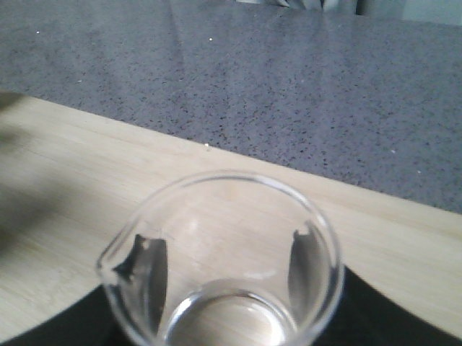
The gripper needs to line up with the cup @ (227, 259); what side-to-side move does that take (metres)?
Answer: Left by 0.003 metres.
Compute the distance along the gripper's forward axis from the finger tips to the cup @ (227, 259). I need it in metres.
Answer: 0.013 metres.
